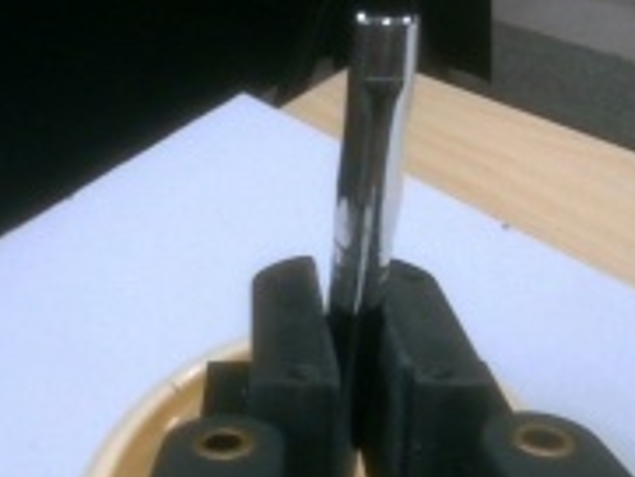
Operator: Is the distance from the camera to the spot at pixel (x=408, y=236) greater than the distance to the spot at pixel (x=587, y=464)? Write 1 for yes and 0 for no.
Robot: 1
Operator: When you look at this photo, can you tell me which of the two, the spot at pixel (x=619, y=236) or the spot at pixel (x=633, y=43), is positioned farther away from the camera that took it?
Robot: spot at pixel (x=633, y=43)
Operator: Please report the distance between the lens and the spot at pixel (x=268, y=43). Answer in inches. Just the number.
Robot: 52.5
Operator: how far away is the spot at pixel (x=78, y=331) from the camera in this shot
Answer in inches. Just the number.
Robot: 13.2
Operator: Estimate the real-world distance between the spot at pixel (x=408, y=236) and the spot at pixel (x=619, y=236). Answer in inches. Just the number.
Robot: 3.8
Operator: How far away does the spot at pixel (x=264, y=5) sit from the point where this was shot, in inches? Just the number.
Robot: 50.9
